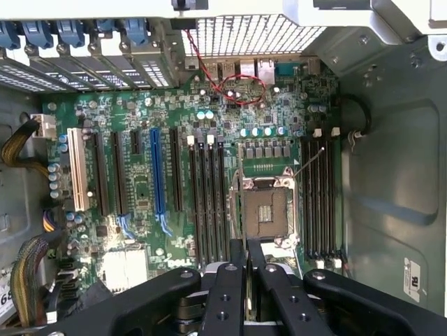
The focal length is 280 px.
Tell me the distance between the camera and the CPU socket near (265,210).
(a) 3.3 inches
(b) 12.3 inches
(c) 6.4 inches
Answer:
b
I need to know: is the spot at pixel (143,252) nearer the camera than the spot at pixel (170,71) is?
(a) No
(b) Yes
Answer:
a
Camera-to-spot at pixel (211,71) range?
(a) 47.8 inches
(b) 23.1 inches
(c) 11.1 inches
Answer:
c
